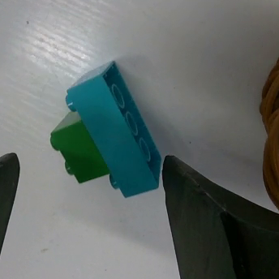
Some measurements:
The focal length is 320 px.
Distance from the claw tips to the teal-blue rectangular studded plastic brick at column 118, row 130 is estimated at 2.0 cm.
The straight-line distance between the gripper tips and the small green studded plastic brick at column 78, row 148 is 1.4 cm.
